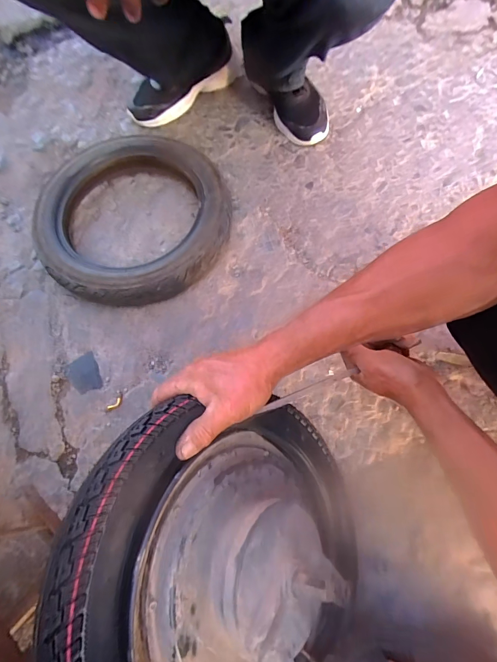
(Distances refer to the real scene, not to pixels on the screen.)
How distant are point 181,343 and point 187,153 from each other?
1.228 feet

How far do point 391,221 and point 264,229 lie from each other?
0.806 feet

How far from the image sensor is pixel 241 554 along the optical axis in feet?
0.961

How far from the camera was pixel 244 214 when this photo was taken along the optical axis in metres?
0.691

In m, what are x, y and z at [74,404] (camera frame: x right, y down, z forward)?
(-0.287, 0.122, 0.564)

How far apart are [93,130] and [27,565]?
0.862 m

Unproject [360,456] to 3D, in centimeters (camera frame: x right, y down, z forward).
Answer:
(16.7, 18.7, 51.0)

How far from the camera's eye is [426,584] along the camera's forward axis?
0.454 m

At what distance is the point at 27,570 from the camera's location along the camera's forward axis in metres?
0.476

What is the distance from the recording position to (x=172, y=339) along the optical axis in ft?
1.986

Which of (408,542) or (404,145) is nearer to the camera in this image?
(408,542)

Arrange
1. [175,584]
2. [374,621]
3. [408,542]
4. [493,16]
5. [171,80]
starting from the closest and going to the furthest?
[175,584] < [374,621] < [408,542] < [171,80] < [493,16]

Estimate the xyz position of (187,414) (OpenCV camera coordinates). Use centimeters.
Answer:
(-5.8, 8.0, 32.8)

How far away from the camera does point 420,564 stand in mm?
464

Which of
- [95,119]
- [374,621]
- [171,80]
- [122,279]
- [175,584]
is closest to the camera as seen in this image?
[175,584]

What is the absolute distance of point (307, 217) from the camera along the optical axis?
2.215ft

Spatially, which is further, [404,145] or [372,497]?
[404,145]

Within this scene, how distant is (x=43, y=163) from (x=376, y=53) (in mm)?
860

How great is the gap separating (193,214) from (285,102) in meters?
0.310

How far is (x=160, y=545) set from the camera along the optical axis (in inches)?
11.56

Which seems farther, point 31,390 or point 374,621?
point 31,390

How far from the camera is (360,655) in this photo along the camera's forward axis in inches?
15.05

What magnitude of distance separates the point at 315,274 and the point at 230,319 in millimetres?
180
